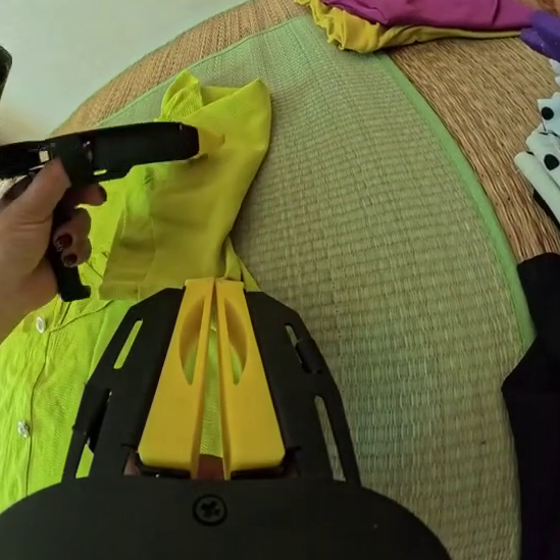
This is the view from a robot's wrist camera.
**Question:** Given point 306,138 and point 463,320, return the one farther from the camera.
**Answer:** point 306,138

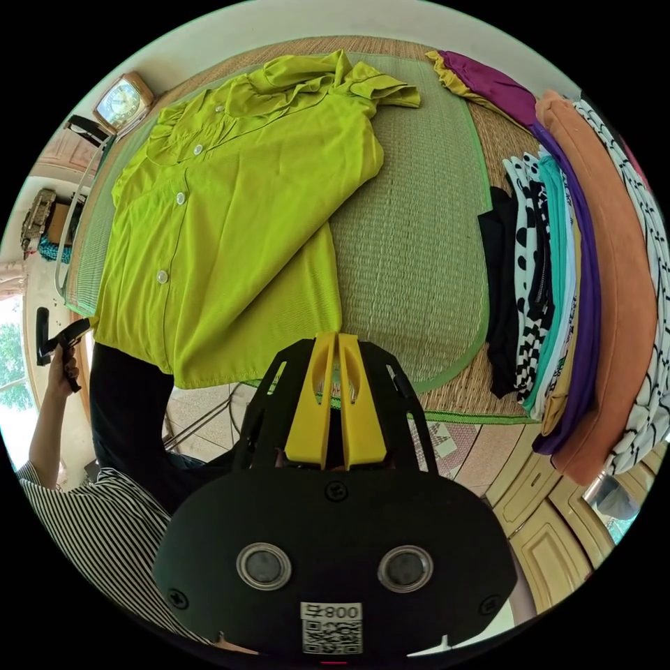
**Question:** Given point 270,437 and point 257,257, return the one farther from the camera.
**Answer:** point 257,257

